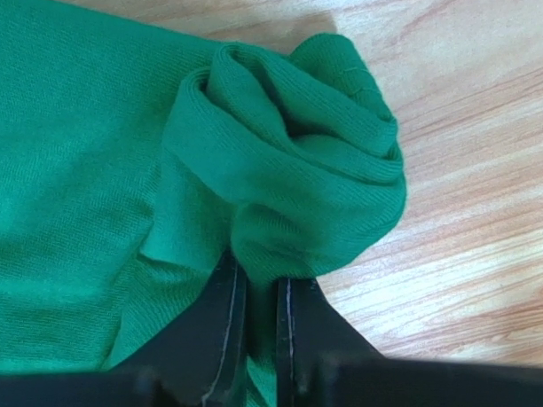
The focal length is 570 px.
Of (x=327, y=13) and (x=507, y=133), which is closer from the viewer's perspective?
(x=327, y=13)

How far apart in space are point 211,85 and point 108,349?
0.094m

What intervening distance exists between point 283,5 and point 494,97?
62 millimetres

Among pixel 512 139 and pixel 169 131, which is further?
pixel 512 139

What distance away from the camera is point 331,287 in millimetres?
183

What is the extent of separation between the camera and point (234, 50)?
12.7 centimetres

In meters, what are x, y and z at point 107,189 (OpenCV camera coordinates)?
(-0.042, -0.004, 0.146)

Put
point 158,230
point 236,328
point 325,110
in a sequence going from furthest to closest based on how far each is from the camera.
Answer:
1. point 158,230
2. point 325,110
3. point 236,328

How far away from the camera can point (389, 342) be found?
20.2cm

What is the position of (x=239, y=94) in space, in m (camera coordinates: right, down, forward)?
(-0.007, -0.024, 0.124)

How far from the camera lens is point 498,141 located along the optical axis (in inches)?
6.27

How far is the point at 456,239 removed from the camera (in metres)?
0.178

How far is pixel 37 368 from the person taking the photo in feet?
0.577

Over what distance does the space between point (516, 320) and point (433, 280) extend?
0.136 ft

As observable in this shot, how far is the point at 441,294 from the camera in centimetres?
19.1

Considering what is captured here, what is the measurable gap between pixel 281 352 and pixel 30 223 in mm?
91

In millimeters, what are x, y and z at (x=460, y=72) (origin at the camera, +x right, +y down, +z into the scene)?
(48, -33, 145)

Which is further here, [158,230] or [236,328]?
[158,230]

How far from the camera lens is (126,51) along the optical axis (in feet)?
0.418

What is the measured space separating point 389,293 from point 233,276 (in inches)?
3.19

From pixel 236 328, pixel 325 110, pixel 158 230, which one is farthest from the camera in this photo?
pixel 158 230

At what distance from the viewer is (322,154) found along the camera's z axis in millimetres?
127

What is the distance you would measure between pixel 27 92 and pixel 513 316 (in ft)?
0.562
